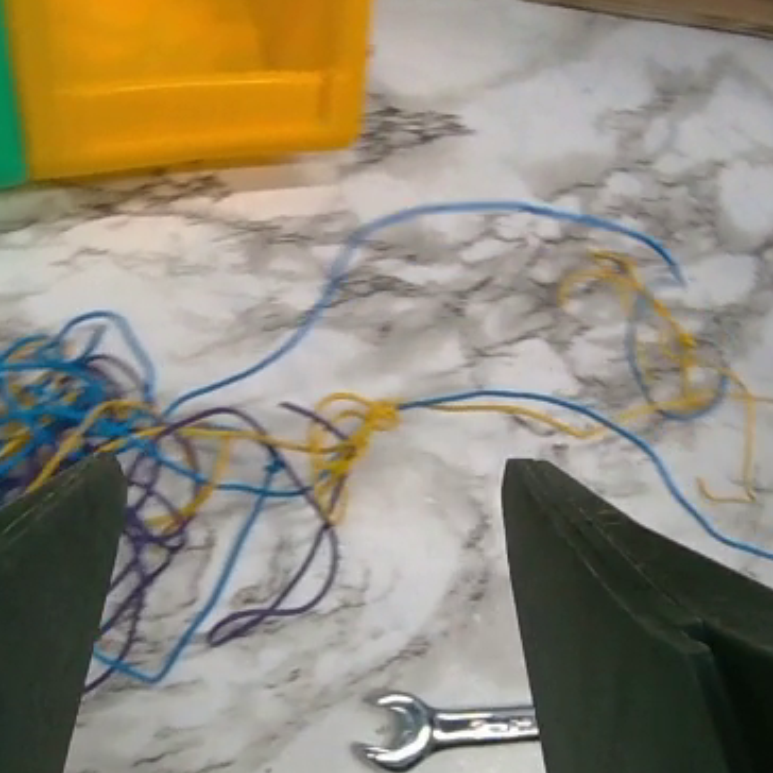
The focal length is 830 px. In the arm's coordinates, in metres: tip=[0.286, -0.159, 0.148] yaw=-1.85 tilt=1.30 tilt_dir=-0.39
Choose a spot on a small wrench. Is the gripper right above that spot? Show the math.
Small wrench: at (425, 729)
Spot straight below the gripper: (183, 590)
Gap right in the image ≈ 0.083 m
Gap up in the image ≈ -0.041 m
Image right, in the arm's axes = (cos(yaw), sin(yaw)) = (cos(-1.85), sin(-1.85)) = (-0.276, -0.961)
Image up, in the arm's axes = (-sin(yaw), cos(yaw)) = (0.961, -0.276)
Move = gap right × image right + gap up × image up = 0.083 × (-0.276, -0.961) + (-0.041) × (0.961, -0.276) = (-0.062, -0.068) m
New position = tip + move = (0.286, -0.159) + (-0.062, -0.068) = (0.224, -0.227) m
Distance to move = √((-0.062)² + (-0.068)²) = 0.092 m
Lined up (within 0.02 m)? 0.092 ≥ 0.02, so no
